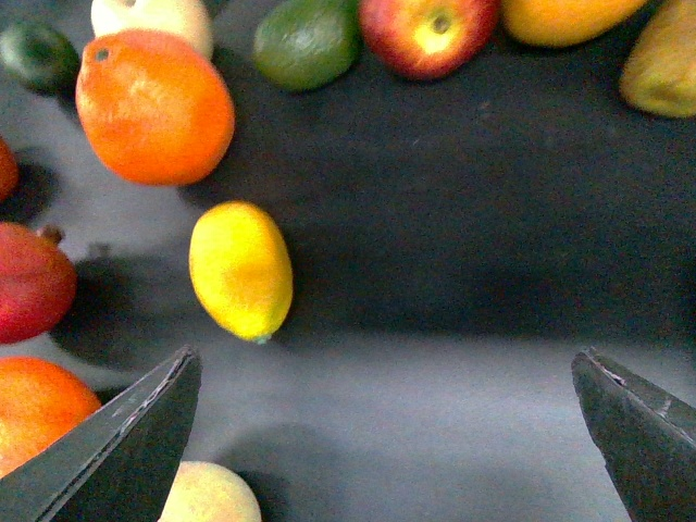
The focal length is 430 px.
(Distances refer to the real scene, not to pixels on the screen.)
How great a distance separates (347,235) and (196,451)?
16.1 cm

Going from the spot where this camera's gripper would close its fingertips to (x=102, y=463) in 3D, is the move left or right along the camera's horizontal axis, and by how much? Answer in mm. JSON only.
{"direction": "left", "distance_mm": 45}

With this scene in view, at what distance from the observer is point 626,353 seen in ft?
0.700

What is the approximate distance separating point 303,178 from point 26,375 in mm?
200

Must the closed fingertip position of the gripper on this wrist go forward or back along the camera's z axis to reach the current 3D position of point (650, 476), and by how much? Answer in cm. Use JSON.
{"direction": "back", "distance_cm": 2.3}

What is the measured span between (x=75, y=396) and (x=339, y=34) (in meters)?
0.270

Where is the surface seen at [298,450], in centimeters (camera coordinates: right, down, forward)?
(-2.8, 10.4, 24.3)

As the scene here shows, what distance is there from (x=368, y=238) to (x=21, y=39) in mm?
334

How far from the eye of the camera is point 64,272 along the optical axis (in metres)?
0.298

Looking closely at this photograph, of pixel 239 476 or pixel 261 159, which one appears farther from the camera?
pixel 261 159

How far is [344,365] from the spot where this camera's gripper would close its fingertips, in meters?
0.155

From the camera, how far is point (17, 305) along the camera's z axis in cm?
26.6

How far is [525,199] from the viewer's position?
25.6cm

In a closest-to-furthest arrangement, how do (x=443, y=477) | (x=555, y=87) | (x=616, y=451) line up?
(x=616, y=451) → (x=443, y=477) → (x=555, y=87)

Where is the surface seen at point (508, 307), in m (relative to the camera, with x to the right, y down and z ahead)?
(0.087, 0.022, 0.235)

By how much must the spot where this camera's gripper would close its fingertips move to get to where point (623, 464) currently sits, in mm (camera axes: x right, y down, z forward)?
(46, 17, -16)

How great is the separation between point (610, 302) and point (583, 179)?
7.4 centimetres

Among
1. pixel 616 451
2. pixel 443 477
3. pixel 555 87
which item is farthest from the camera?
pixel 555 87

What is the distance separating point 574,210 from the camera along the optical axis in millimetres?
246

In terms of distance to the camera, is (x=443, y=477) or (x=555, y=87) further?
(x=555, y=87)

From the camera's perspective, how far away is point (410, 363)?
0.786ft

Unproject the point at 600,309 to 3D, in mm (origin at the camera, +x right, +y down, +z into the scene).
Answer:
(132, 23, 224)

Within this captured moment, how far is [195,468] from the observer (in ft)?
0.712

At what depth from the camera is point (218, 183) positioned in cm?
32.0

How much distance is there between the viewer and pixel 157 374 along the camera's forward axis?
8.6 cm
